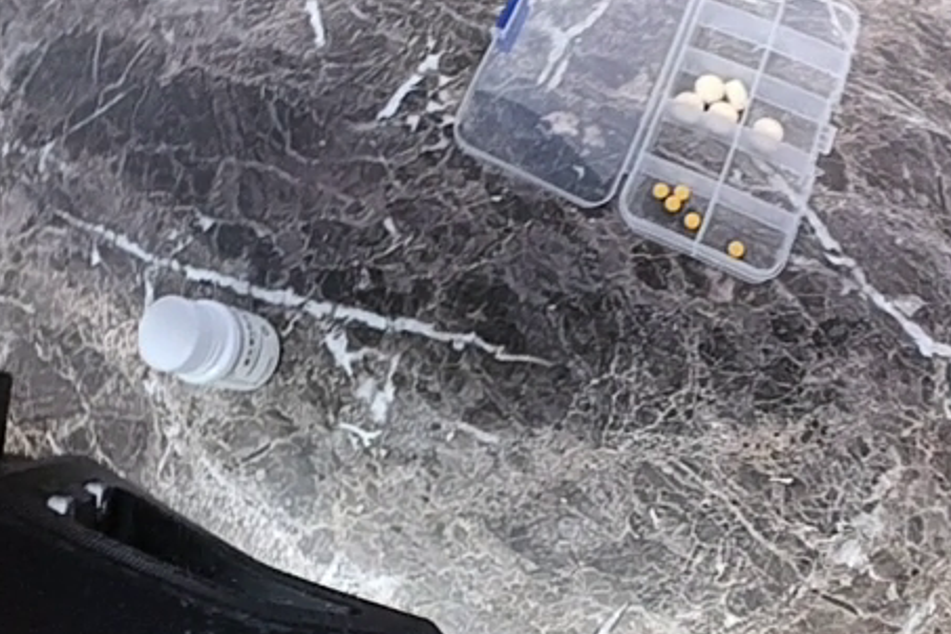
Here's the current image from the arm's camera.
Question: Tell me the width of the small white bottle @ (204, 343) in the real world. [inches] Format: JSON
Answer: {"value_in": 1.3}

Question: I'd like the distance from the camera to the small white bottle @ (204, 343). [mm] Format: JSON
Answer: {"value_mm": 260}

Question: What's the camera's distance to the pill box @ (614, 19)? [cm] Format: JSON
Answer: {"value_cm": 26.7}

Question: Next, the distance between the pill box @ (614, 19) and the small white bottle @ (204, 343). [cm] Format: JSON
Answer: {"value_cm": 21.6}

